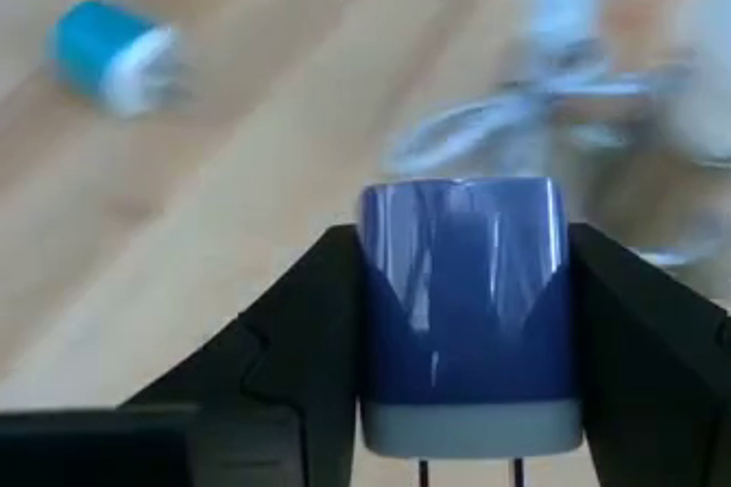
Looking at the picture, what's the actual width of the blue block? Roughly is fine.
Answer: 25 mm
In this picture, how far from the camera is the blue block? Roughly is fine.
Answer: 88 mm
